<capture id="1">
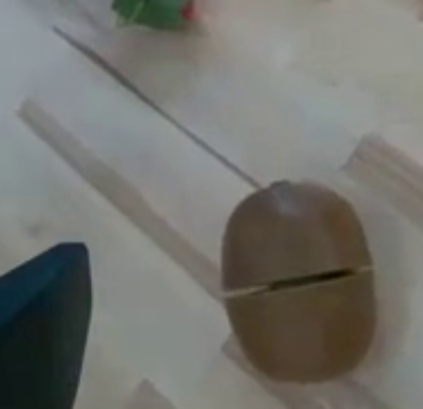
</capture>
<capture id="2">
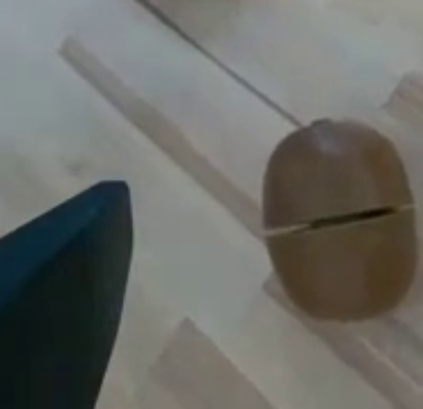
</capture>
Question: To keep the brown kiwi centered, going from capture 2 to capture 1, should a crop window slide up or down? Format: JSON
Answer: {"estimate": "down"}

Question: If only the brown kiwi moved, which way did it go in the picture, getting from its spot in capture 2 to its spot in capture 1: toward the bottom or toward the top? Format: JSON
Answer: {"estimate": "toward the bottom"}

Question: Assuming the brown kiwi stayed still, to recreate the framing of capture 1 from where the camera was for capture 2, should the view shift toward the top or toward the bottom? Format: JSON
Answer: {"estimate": "toward the top"}

